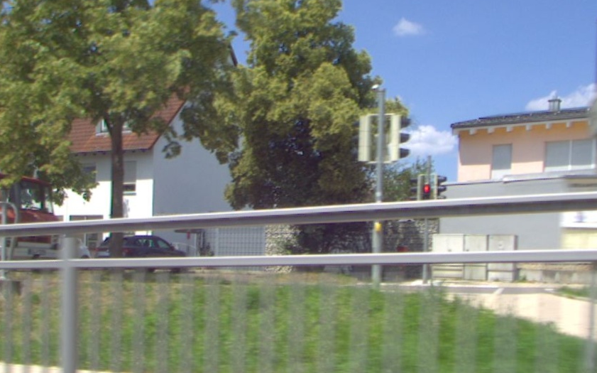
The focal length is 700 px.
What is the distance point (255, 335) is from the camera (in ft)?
26.9

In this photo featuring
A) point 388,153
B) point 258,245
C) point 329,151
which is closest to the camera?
point 388,153

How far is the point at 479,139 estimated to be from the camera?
107 feet

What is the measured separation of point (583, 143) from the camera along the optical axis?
99.3 ft

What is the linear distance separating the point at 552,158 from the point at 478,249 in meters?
9.86

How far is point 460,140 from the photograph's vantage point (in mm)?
32924

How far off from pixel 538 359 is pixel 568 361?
259 mm

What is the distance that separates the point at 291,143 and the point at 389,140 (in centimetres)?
1028

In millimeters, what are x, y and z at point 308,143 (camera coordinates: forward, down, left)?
(22599, -1264, -273)

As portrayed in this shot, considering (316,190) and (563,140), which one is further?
(563,140)

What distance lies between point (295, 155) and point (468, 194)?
665 centimetres

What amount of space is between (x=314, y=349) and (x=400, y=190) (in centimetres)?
2497

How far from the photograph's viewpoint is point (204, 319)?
905 centimetres

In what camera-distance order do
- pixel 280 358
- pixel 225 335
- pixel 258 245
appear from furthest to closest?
pixel 258 245 > pixel 225 335 > pixel 280 358

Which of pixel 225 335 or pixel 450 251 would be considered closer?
pixel 225 335

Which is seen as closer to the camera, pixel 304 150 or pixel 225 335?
pixel 225 335

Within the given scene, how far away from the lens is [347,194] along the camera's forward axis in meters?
23.2

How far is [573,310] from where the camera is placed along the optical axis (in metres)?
10.4

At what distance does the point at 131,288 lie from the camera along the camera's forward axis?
11.3 meters

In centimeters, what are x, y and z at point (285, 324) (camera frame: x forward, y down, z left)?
(839, 162, 16)

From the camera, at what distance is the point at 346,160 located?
21.9 m

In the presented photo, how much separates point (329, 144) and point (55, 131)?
10.1 meters

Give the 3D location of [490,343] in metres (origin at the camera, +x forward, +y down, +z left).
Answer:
(7.12, 1.54, -1.96)
